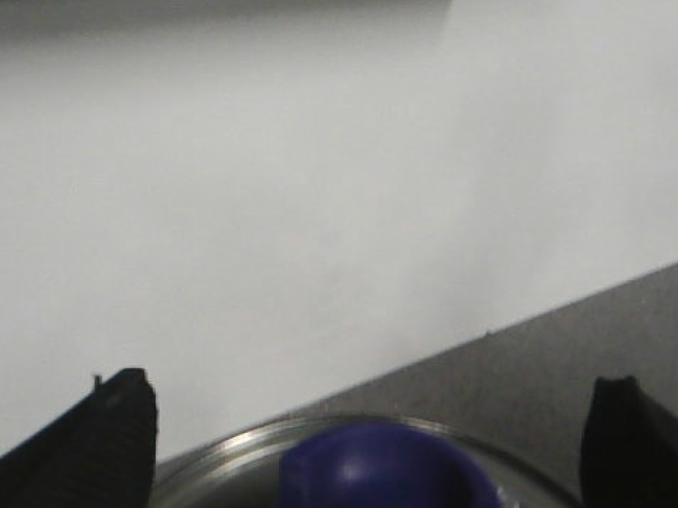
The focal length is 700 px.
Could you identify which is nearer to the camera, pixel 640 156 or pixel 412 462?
pixel 412 462

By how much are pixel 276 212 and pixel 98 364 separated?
0.131 meters

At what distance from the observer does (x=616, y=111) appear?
1.728ft

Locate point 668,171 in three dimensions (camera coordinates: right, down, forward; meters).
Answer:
(0.283, -0.070, 0.586)

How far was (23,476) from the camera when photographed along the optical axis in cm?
8.3

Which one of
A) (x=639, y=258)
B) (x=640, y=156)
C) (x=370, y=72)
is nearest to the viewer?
(x=370, y=72)

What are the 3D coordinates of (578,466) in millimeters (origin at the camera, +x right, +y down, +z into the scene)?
(34, 31, 101)

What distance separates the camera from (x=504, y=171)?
497mm

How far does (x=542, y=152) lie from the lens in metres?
0.508

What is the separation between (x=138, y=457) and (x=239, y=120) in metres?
0.315

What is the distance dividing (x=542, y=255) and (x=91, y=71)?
36.2 cm

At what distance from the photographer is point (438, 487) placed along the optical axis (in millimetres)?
181

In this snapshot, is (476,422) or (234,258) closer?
(234,258)

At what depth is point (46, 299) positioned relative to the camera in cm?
37.8

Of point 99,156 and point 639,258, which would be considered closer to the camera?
point 99,156

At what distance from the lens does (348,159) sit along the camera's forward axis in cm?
43.3

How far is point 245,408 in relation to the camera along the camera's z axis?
468 mm

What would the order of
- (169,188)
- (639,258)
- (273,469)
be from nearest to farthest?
(273,469) < (169,188) < (639,258)

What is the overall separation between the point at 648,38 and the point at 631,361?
9.61 inches

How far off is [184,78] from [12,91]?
81mm

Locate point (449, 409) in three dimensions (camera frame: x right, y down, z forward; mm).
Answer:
(77, 108, 487)

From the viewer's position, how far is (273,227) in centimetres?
42.5

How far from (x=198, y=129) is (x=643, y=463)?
329 millimetres
